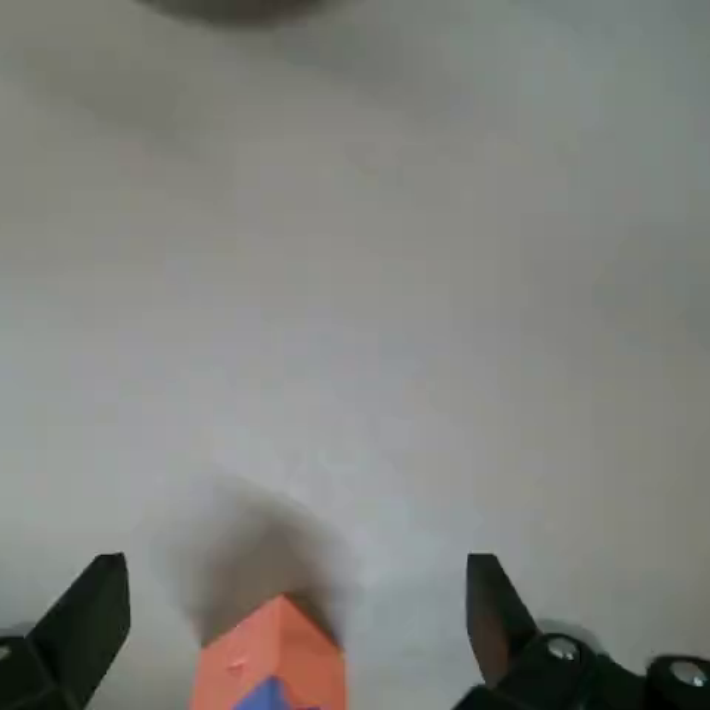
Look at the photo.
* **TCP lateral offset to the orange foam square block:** 21 mm to the left.
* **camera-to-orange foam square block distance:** 298 mm.
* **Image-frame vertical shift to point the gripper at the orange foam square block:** Down.
